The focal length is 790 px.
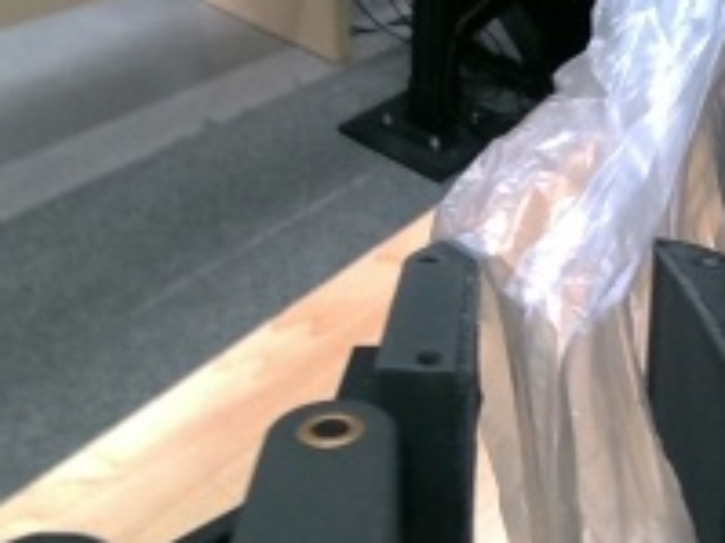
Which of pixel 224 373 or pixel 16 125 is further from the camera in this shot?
pixel 16 125

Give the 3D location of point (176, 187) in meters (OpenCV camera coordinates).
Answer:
(-0.365, -0.170, 1.677)

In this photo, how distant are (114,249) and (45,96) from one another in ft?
2.051

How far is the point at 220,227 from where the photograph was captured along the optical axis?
157.6 cm

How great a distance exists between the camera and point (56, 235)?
158.0 cm

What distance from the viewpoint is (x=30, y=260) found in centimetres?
153.0

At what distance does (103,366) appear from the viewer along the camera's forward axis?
1.325 m

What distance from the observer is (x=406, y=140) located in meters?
1.742

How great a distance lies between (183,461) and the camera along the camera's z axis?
392mm

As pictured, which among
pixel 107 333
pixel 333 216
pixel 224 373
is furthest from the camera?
pixel 333 216

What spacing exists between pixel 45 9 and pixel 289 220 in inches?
22.50

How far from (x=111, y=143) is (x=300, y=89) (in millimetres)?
450

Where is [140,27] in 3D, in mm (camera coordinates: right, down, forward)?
(-583, -656, 2234)

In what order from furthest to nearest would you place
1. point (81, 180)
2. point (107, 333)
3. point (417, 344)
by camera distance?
point (81, 180) → point (107, 333) → point (417, 344)

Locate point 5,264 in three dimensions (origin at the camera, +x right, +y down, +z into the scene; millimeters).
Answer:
(-621, -14, 1522)

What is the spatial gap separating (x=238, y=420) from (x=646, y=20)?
12.63 inches

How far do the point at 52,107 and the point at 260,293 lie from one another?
0.829 metres

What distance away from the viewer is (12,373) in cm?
132.9

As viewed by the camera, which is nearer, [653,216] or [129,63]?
[653,216]

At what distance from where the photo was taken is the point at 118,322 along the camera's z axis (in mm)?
1397

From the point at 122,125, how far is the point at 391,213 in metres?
0.684

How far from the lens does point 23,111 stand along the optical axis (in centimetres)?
192.2

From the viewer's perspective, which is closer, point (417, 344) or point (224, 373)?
point (417, 344)
